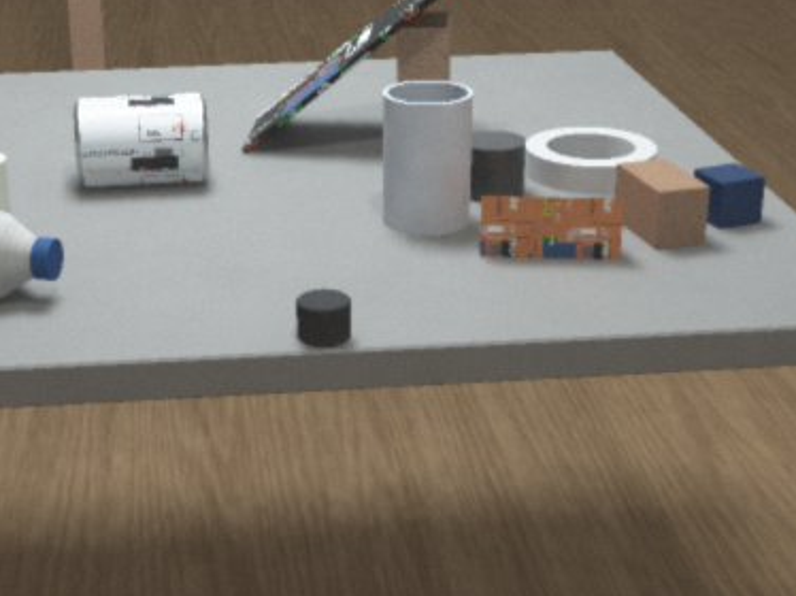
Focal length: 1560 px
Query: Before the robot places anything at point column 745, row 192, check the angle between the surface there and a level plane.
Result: around 89 deg
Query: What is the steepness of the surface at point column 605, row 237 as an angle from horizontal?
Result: around 90 deg
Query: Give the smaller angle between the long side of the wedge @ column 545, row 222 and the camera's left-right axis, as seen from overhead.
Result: around 3 deg
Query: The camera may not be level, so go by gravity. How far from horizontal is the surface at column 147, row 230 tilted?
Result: around 0 deg
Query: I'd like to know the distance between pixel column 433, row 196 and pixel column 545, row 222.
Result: around 3.7 inches
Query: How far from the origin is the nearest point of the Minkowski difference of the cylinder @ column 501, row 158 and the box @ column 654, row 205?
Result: around 3.3 inches
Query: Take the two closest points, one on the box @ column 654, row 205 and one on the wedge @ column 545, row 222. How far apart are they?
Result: around 0.9 inches
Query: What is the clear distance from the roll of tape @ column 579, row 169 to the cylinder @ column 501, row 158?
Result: around 0.8 inches
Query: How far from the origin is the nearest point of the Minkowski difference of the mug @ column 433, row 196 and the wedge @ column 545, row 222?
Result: around 1.0 inches
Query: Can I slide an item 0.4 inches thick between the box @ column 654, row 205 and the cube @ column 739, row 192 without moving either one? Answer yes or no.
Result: yes
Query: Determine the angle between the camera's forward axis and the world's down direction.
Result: around 67 deg
